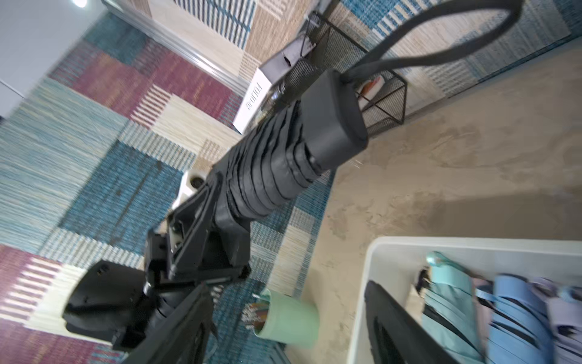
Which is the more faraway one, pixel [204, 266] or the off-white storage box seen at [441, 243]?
the off-white storage box seen at [441, 243]
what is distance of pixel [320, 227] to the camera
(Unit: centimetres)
approx. 78.3cm
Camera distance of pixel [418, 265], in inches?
approx. 12.9in
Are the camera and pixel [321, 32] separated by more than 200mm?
yes
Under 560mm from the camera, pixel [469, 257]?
yes
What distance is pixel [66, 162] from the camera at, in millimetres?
approx. 560mm
